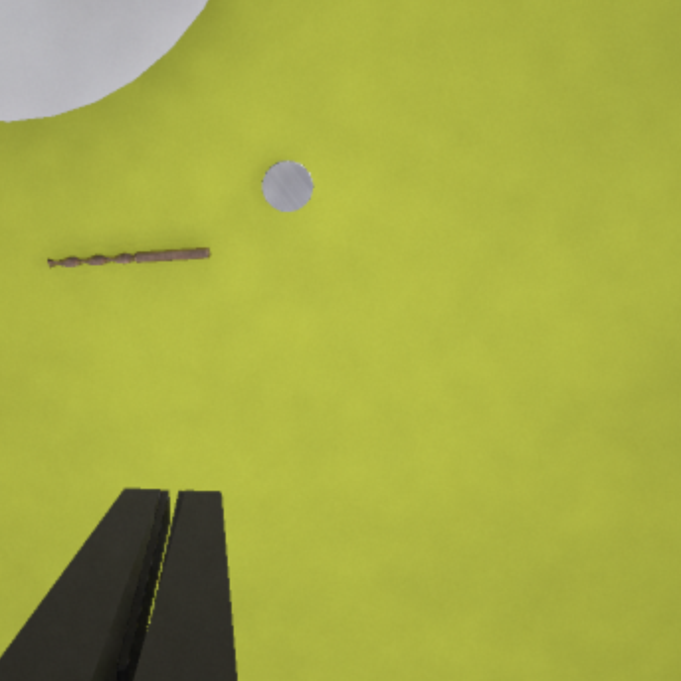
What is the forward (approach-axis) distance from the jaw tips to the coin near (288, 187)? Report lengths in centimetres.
15.8
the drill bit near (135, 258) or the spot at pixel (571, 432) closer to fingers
drill bit near (135, 258)
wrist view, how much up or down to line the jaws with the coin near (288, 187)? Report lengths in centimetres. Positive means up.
1.4
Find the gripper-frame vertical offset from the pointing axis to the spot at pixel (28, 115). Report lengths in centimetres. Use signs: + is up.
3.9
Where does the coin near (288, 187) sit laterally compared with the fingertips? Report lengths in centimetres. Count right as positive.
1.9
